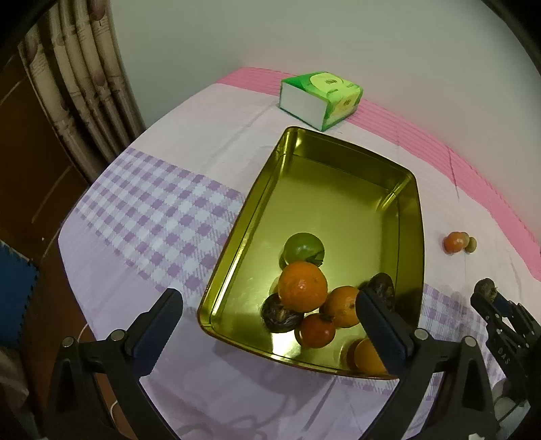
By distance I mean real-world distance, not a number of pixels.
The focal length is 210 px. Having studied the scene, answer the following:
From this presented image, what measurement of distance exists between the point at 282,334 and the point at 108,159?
1106 mm

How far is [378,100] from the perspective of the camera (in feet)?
1.244

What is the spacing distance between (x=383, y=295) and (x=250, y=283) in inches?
5.01

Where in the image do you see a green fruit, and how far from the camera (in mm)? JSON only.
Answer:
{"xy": [303, 249], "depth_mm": 177}

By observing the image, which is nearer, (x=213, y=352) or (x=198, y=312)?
(x=198, y=312)

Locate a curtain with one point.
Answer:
[85, 85]

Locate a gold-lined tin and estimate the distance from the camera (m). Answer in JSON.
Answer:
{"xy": [338, 190], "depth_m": 0.249}

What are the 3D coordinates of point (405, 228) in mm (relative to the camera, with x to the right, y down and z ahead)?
(163, -3, 213)

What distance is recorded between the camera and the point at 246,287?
0.621ft

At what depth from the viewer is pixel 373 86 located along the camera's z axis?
357 mm

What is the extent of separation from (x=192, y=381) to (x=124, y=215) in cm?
20.7

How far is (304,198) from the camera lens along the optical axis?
24.0 cm

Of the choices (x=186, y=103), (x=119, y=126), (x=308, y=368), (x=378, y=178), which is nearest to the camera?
(x=308, y=368)

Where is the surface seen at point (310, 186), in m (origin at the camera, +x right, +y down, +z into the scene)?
(0.050, -0.053, 0.248)

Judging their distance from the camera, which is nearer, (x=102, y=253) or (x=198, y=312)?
(x=198, y=312)

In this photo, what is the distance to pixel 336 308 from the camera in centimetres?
16.2

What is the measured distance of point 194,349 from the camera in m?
0.158

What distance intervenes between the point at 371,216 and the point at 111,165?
39.3 cm

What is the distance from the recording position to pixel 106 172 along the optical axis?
24.8 centimetres

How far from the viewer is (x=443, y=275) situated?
0.206m

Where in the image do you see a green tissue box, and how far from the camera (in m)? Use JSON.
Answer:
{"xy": [321, 98], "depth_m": 0.262}
